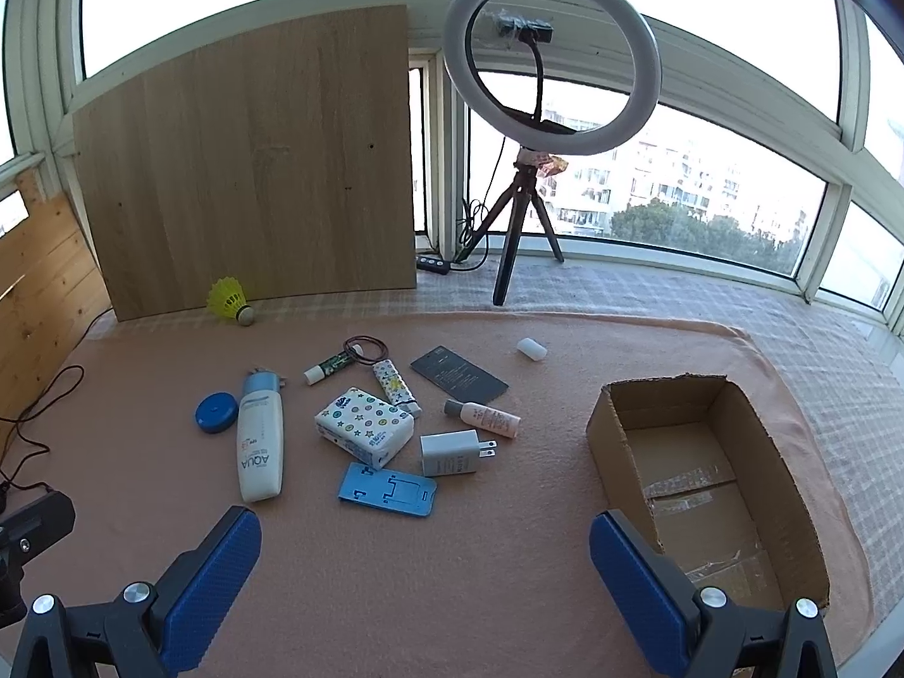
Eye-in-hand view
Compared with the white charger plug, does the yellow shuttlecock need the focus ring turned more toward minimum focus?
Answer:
no
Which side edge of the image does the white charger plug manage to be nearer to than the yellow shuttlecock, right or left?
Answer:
right
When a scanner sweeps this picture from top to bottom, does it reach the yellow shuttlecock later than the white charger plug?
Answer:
no
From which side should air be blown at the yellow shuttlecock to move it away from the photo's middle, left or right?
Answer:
right
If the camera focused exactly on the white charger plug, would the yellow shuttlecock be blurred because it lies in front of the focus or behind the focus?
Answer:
behind the focus
